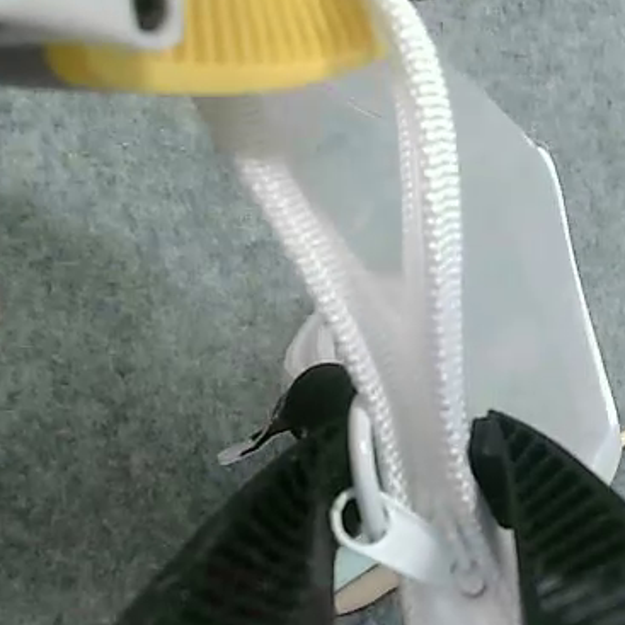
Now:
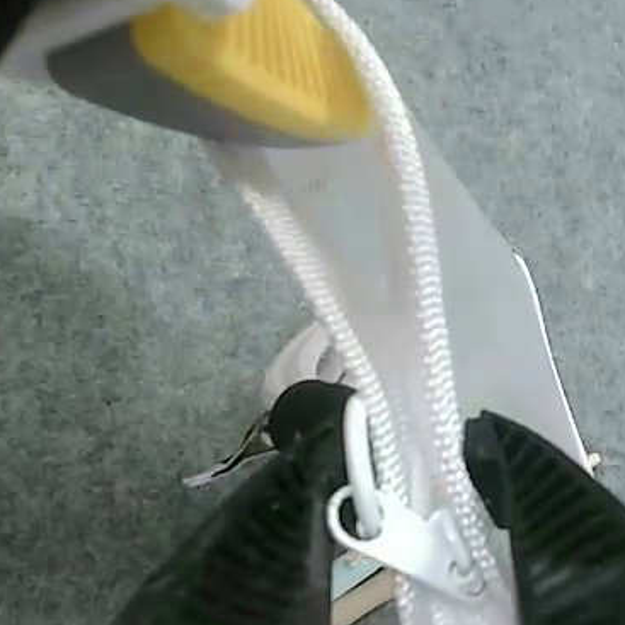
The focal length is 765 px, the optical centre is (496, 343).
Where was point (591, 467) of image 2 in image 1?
[624, 445]
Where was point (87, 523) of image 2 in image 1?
[103, 498]
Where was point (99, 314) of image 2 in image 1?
[111, 281]
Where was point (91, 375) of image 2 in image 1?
[103, 345]
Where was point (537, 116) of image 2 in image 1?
[578, 61]
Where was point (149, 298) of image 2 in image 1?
[162, 264]
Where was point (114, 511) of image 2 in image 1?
[130, 485]
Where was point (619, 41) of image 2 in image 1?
out of view
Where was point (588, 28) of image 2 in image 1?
out of view
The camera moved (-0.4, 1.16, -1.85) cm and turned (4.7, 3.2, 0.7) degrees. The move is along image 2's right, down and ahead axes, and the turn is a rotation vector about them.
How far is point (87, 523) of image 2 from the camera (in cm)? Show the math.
Match in image 1: (103, 498)
Lens distortion: small
Without the rotation = (103, 498) rotated by (-4.7, -3.2, -0.7) degrees = (41, 576)
Disparity in y = 576 - 523 = 53 px
Pixels from centre = 576 - 343 = 233 px
Depth = (focal length · move down - pixels from centre · move ahead) / disparity = (765 · 1.16 - 233 · (-1.85)) / 53 = (887.4 - (-431.05)) / 53 = 1318.45 / 53 = 24.9 cm
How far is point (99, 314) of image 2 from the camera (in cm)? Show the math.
Match in image 1: (111, 281)
Lens distortion: small
Without the rotation = (111, 281) rotated by (-4.7, -3.2, -0.7) degrees = (57, 348)
Disparity in x = 57 - 99 = -42 px
Pixels from centre = 57 - 496 = -439 px
Depth = (focal length · move right - pixels from centre · move ahead) / disparity = (765 · (-0.4) - (-439) · (-1.85)) / (-42) = (-306 - 812.15) / (-42) = -1118.15 / (-42) = 26.6 cm
